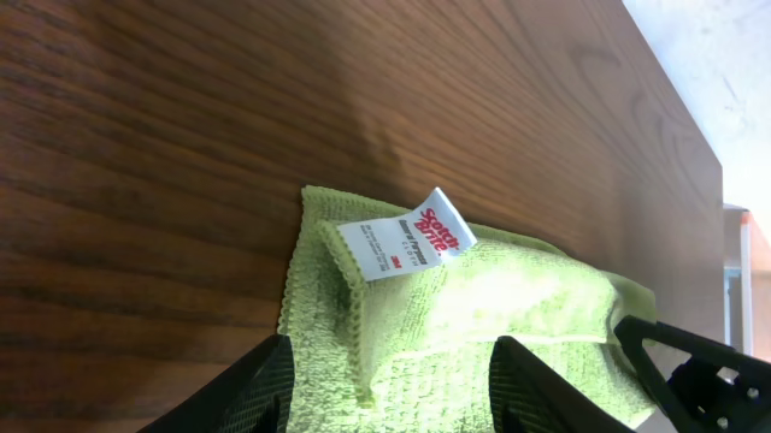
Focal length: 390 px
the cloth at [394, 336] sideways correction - right by 0.3cm
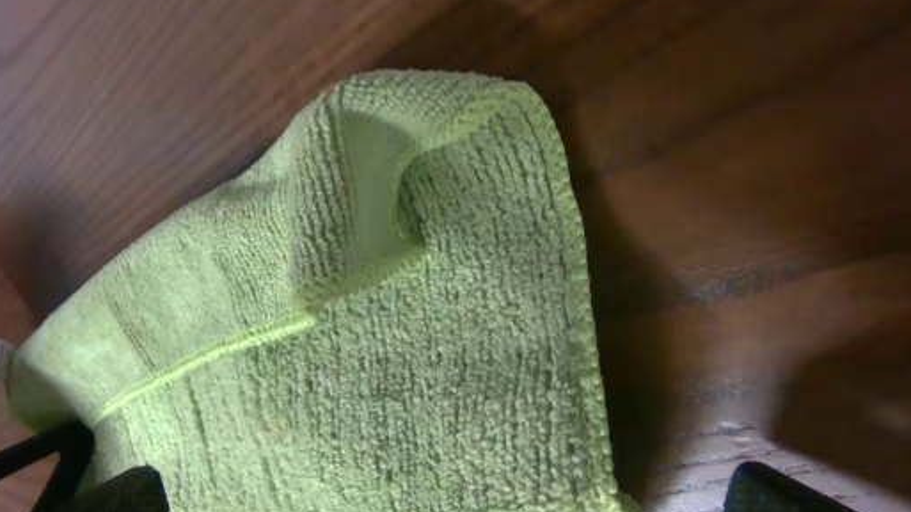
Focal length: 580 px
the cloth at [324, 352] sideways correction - left by 2.9cm
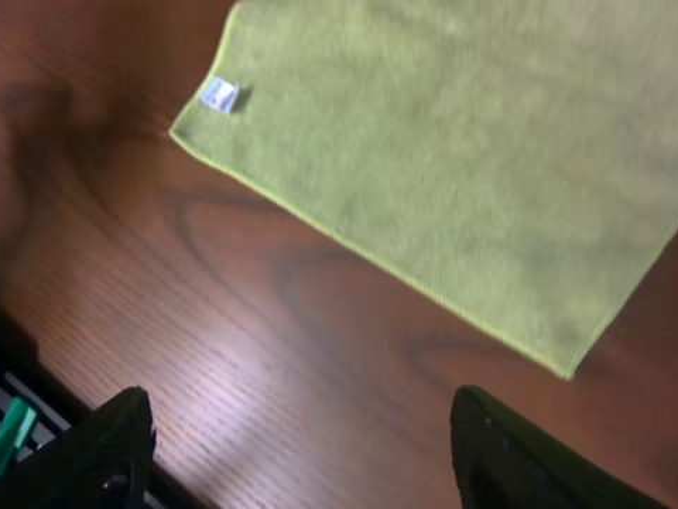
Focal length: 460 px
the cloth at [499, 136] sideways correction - right by 12.1cm
